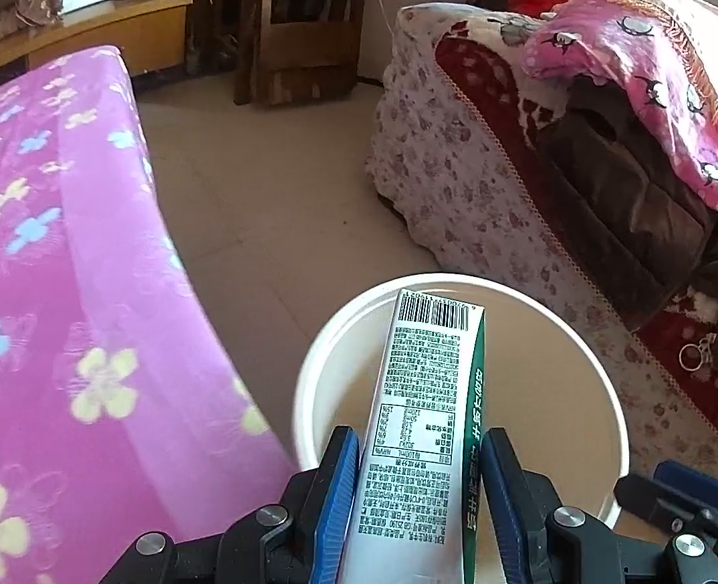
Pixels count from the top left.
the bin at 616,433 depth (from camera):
27.4 cm
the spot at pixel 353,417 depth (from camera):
45.0 cm
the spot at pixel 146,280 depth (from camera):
20.2 cm
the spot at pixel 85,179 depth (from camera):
25.2 cm
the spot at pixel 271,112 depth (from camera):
125.2 cm
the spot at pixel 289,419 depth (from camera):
61.6 cm
